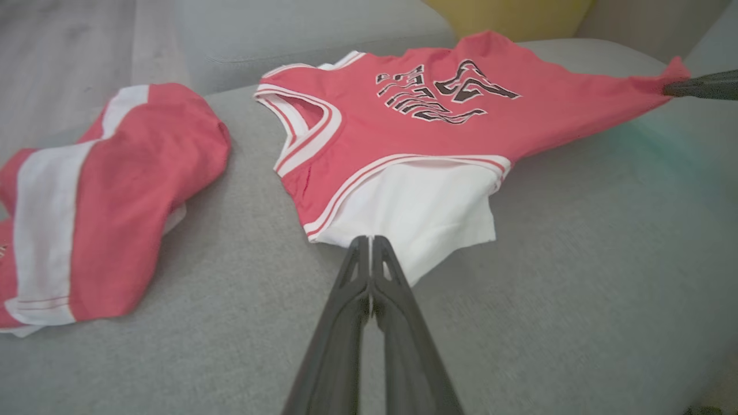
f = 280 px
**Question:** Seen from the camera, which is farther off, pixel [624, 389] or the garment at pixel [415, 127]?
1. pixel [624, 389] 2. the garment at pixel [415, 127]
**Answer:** 2. the garment at pixel [415, 127]

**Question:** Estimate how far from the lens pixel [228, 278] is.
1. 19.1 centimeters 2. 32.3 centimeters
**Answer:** 1. 19.1 centimeters

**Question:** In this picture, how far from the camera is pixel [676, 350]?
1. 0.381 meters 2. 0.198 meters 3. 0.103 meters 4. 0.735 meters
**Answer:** 2. 0.198 meters

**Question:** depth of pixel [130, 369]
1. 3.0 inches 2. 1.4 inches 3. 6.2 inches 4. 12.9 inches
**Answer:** 3. 6.2 inches

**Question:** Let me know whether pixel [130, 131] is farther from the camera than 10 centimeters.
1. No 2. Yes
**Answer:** 2. Yes

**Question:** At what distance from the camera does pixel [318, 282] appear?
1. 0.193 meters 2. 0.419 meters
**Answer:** 1. 0.193 meters

